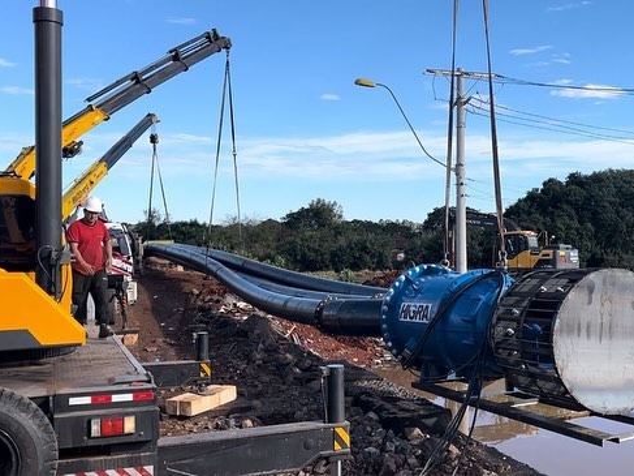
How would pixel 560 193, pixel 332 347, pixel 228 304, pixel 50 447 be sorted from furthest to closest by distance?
pixel 560 193
pixel 228 304
pixel 332 347
pixel 50 447

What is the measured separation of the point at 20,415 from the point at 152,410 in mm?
833

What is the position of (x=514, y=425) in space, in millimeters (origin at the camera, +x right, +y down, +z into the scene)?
(3190, 3023, 11328)

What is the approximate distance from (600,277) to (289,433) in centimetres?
291

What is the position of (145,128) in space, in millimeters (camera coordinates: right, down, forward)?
(-5208, -3321, 21851)

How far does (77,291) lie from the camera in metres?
8.30

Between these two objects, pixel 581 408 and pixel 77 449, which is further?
pixel 581 408

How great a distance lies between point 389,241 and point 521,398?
38.8 m

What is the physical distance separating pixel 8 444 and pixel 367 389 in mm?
6444

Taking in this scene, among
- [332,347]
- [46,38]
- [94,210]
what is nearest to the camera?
[46,38]

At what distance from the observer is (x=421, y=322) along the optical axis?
306 inches

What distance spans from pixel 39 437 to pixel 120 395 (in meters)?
0.55

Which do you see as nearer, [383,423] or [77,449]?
[77,449]

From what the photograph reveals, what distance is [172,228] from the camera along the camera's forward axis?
4887cm

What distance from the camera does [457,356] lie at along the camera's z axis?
7.25m

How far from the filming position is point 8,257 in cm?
575

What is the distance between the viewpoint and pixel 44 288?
5.59 meters

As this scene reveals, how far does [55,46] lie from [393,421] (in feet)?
18.4

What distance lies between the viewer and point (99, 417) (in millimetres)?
4836

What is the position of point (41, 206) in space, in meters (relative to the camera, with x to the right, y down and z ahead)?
(-2.13, -0.24, 5.61)

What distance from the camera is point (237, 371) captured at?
11624 millimetres

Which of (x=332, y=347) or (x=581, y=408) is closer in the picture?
(x=581, y=408)

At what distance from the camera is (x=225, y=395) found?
29.7 feet
